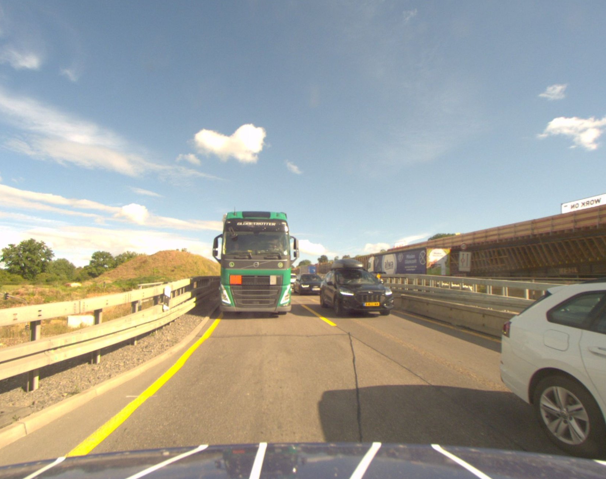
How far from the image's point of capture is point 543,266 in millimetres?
33078

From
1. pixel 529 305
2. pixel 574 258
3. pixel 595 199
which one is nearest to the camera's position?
pixel 529 305

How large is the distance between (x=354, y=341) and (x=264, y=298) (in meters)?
4.25

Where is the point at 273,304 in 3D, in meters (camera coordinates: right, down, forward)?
(-1.04, 2.13, 10.81)

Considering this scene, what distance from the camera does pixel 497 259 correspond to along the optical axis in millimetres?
39386

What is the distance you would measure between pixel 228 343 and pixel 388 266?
3804cm

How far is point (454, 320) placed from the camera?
388 inches

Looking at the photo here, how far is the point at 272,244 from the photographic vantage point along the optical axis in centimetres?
1287

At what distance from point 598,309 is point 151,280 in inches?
3174

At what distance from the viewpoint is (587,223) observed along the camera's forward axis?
85.8 feet

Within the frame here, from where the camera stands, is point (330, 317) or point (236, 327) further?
point (330, 317)

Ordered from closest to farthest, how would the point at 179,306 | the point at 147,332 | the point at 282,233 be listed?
the point at 147,332, the point at 179,306, the point at 282,233

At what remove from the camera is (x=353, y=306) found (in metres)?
11.3

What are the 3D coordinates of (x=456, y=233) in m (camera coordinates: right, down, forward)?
(16.91, -0.53, 40.59)

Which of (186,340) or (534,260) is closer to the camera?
(186,340)

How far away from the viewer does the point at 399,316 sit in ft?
42.0

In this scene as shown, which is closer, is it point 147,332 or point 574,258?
point 147,332

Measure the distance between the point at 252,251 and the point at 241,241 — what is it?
0.65 meters

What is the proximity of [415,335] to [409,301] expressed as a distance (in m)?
4.08

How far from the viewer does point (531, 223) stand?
1204 inches

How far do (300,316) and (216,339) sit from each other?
493cm

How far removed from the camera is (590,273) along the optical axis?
93.2ft

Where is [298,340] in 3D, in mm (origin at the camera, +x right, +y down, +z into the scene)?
(-167, 2492, 8085)
